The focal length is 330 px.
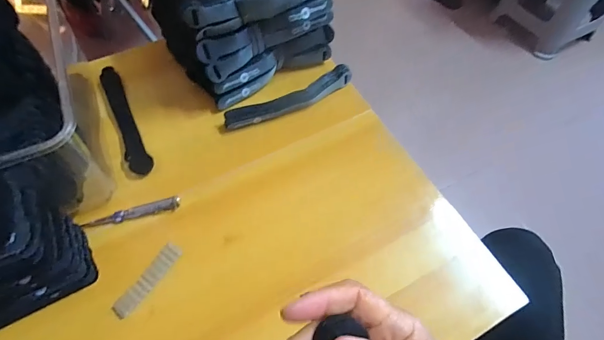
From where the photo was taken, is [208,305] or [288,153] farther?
[288,153]

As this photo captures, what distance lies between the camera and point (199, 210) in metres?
0.404

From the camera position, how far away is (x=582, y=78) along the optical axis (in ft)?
4.680

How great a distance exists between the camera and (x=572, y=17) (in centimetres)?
126.1

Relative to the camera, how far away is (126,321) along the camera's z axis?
1.130 ft

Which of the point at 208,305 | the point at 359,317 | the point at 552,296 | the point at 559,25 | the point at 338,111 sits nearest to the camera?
the point at 359,317

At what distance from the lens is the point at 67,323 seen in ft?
1.131

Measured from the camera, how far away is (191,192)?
1.366 feet

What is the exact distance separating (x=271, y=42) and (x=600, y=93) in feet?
5.264

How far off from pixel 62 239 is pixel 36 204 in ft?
0.137

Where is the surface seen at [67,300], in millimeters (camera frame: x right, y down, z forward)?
(-251, 139, 356)

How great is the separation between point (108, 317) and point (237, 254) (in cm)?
14.4

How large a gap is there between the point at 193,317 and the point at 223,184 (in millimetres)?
152

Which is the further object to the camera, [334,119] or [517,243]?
[334,119]

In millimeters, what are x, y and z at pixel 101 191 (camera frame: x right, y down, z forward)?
(-246, 26, 409)

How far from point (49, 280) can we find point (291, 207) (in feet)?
0.845

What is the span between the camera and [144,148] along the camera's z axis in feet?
1.468

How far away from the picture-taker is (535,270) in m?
0.408

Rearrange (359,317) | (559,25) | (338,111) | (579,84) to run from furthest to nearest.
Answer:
(579,84), (559,25), (338,111), (359,317)

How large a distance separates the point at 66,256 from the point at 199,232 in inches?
5.07

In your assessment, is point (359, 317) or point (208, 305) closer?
point (359, 317)

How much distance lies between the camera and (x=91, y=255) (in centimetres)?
38.0

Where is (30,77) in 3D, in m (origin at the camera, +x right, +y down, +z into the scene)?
(-0.363, -0.124, 0.447)
